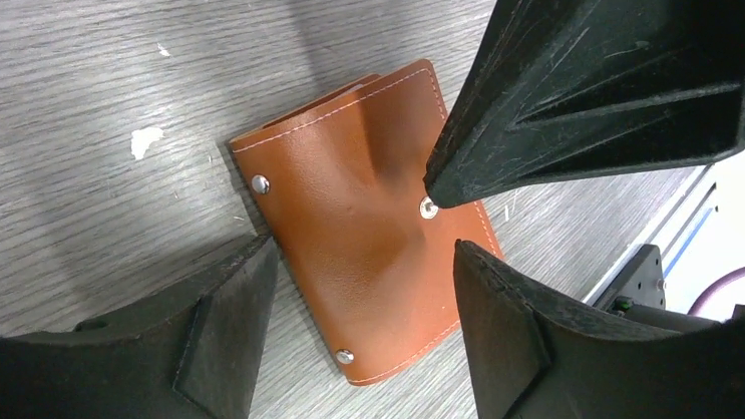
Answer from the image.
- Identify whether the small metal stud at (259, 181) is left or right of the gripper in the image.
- Going by the photo, left.
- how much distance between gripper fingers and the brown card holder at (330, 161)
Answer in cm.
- I'd put it at 3.2 centimeters.
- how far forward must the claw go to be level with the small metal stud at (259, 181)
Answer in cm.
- 1.0 centimeters in the pointing direction.
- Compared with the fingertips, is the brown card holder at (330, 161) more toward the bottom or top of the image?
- The brown card holder at (330, 161) is nearer the top of the image than the fingertips.
